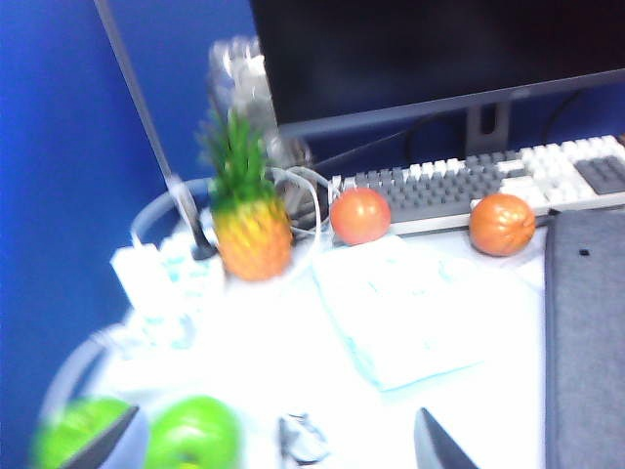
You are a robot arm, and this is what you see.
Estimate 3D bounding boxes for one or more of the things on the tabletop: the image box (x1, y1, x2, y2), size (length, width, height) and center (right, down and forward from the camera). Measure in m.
1. white tissue pack: [313, 235, 501, 391]; [0.200, 0.190, 0.042]; [0.119, 0.069, 0.485] m

